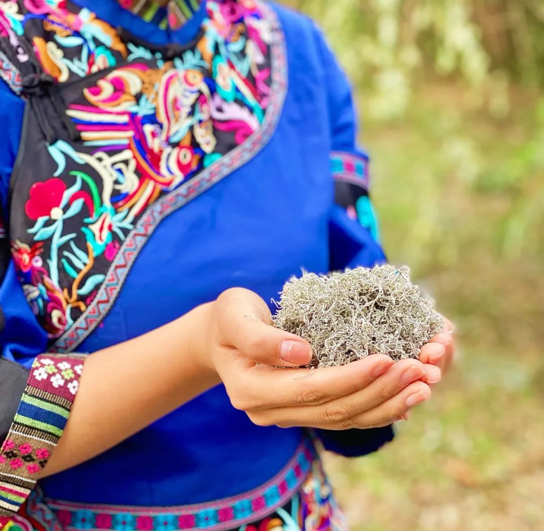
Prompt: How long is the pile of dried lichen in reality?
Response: 5.3 inches

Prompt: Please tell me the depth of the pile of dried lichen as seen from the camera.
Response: 32.7 inches

